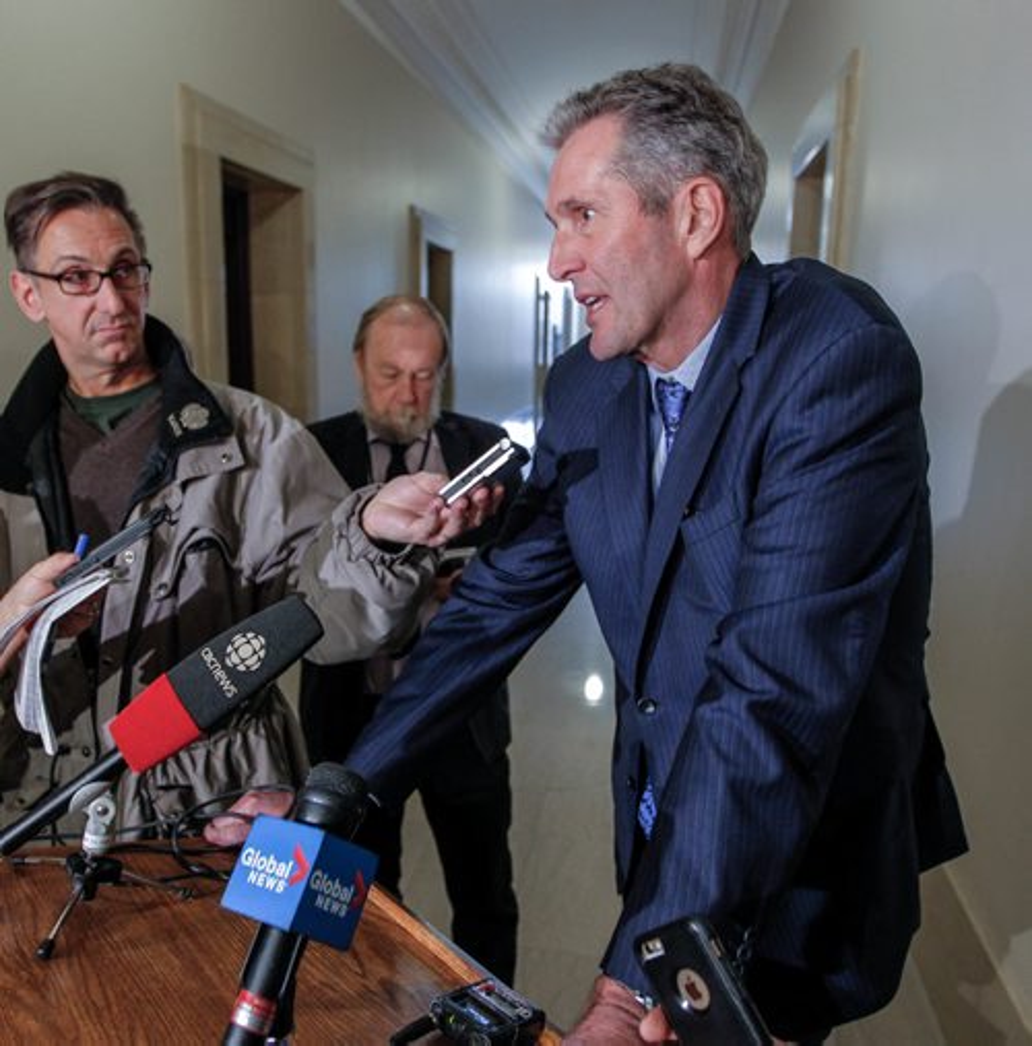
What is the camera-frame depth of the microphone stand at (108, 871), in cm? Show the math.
Edges: (34, 955), (188, 887)
Physical size across the line of sight ~ 17.7 cm
Size in the image = sqrt((188 - 34)**2 + (955 - 887)**2) = 168 px
Focal length ~ 940 px
Depth = focal length * physical size / size in the image = 940 * 17.7 / 168 = 99.0 cm
